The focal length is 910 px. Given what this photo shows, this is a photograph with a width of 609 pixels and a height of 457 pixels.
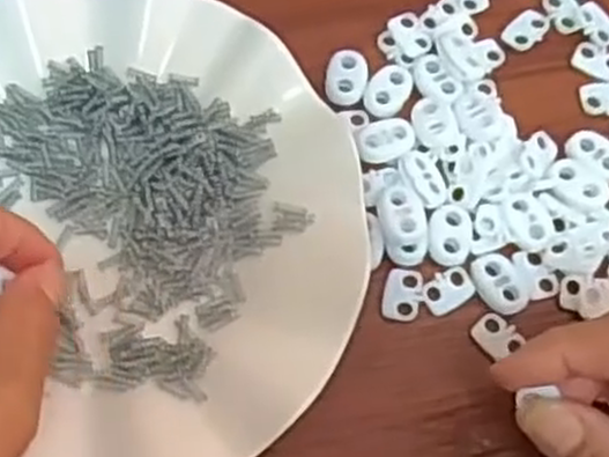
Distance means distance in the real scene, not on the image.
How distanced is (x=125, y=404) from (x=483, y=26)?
0.20 metres

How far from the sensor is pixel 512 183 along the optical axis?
1.111ft

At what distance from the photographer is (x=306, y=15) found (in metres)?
0.37

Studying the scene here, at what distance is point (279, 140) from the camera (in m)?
0.33

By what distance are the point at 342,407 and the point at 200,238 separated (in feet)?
0.25

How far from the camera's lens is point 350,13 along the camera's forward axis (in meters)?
0.37

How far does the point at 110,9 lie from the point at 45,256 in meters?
0.11

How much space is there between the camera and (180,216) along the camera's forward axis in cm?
31.7

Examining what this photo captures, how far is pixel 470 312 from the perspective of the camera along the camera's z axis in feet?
1.08

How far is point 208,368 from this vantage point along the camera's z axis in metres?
0.30

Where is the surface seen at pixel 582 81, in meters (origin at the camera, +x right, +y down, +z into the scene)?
(0.104, -0.056, 0.367)

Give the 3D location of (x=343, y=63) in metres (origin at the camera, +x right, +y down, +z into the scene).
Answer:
(0.013, -0.063, 0.353)

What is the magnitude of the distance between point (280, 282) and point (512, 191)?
91mm

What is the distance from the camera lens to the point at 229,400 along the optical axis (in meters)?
0.29

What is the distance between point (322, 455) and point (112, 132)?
13.6 centimetres

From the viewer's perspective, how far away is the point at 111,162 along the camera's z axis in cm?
32.5

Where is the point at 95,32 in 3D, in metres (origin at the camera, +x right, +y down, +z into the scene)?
(-0.079, -0.073, 0.335)
